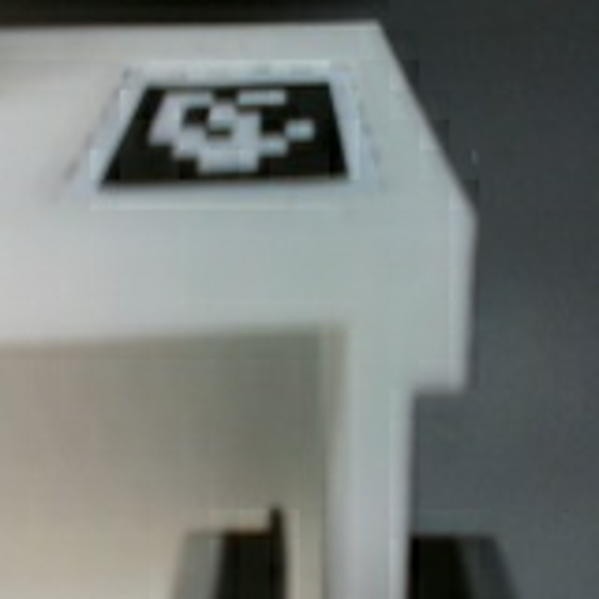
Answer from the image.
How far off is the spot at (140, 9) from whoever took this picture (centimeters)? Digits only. 12.9
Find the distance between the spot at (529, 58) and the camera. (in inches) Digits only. 5.3
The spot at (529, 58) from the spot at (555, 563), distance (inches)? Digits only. 3.2
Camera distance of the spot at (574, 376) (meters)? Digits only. 0.154
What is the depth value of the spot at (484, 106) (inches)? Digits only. 5.4
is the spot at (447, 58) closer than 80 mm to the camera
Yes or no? No.
